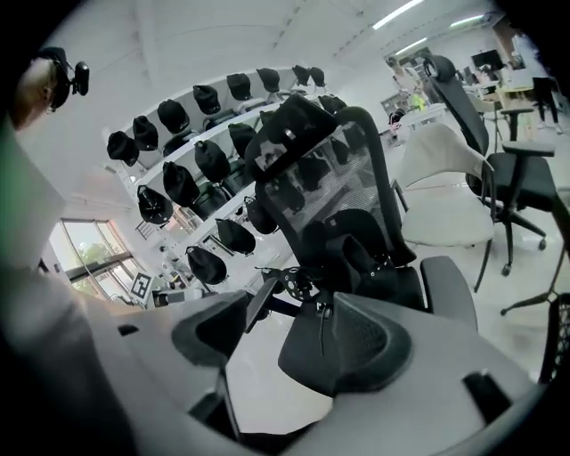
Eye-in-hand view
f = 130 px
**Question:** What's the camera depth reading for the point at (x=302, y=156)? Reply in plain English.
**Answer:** The point at (x=302, y=156) appears at a camera distance of 43.9 centimeters.

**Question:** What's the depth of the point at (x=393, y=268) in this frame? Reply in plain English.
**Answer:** The z-distance from the camera to the point at (x=393, y=268) is 35.1 centimeters.

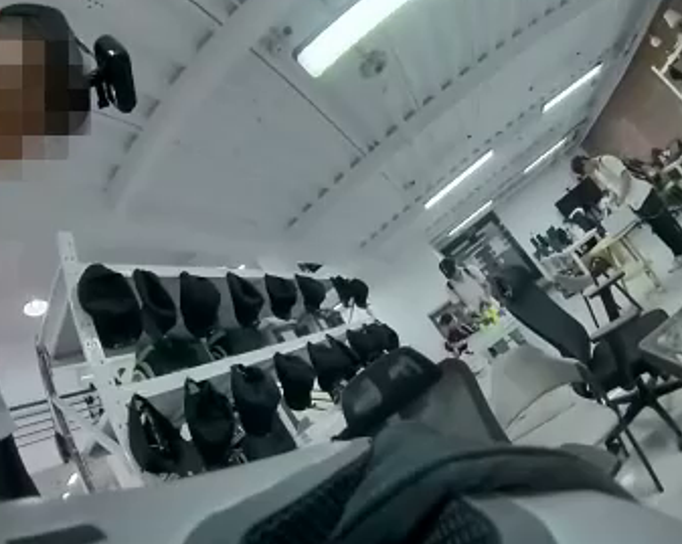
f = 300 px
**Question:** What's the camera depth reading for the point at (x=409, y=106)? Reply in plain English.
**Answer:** The point at (x=409, y=106) appears at a camera distance of 283.6 centimeters.

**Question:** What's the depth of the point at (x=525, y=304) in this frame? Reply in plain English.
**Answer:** The z-distance from the camera to the point at (x=525, y=304) is 137.8 centimeters.

